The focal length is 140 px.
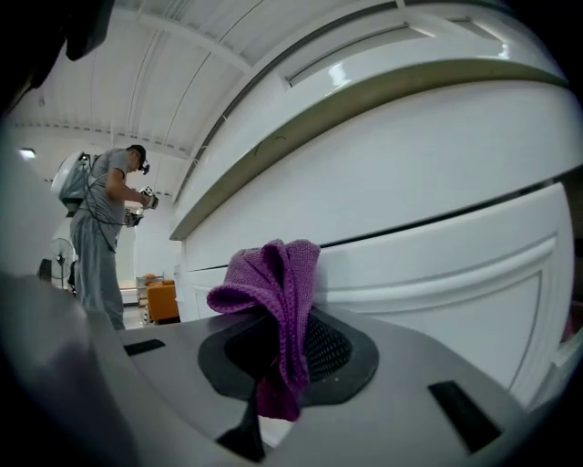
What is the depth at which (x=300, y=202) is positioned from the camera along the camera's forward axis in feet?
0.358

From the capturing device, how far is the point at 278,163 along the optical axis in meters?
0.126

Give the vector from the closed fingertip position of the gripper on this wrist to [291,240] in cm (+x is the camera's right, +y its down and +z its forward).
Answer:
(0.5, -4.7, 0.6)

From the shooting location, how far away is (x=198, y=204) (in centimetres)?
18.3

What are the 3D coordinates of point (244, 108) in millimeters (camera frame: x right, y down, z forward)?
(-575, -1465, 1245)

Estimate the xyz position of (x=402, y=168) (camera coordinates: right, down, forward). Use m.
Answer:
(0.066, -0.040, 0.066)

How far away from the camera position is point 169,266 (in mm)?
2004

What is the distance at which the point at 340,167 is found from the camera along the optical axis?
0.090 meters

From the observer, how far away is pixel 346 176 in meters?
0.088

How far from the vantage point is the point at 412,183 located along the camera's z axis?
0.063 m

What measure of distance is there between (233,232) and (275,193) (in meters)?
0.078

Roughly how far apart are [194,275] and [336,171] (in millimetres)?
324

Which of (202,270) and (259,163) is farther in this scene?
(202,270)

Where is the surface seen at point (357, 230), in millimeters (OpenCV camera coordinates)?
(41, -2, 83)

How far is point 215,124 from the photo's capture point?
1.576 m

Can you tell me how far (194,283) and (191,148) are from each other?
9.643ft

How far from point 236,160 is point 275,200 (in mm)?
59

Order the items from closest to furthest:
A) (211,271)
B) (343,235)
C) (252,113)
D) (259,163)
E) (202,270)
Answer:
(343,235) < (259,163) < (211,271) < (202,270) < (252,113)

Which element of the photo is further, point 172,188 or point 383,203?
point 172,188

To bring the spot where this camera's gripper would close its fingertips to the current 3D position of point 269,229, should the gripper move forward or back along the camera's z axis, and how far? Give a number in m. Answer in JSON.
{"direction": "forward", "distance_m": 0.021}

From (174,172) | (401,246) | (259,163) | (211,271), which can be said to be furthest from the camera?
(174,172)

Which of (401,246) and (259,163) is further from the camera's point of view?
(259,163)

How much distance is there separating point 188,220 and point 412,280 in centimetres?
31.7

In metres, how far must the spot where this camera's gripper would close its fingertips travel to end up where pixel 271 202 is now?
0.085

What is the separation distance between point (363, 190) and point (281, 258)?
67 millimetres

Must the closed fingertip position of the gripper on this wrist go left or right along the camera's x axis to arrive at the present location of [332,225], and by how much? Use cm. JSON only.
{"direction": "right", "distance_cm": 3.4}

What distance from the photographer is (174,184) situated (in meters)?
2.541
